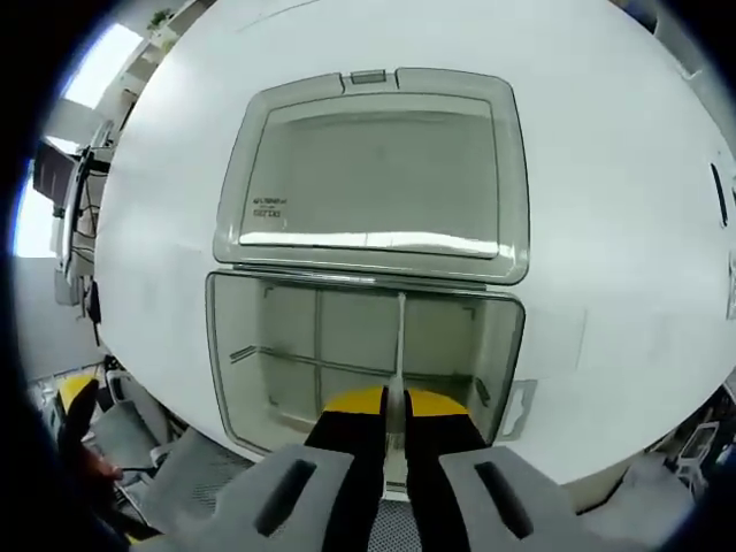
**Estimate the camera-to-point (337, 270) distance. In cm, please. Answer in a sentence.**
Point (337, 270) lies at roughly 11.3 centimetres from the camera.

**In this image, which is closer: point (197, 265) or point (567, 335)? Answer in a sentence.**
When point (197, 265) and point (567, 335) are compared by distance to the camera, the closer is point (567, 335).

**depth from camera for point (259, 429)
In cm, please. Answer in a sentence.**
The camera is separated from point (259, 429) by 13.2 centimetres.

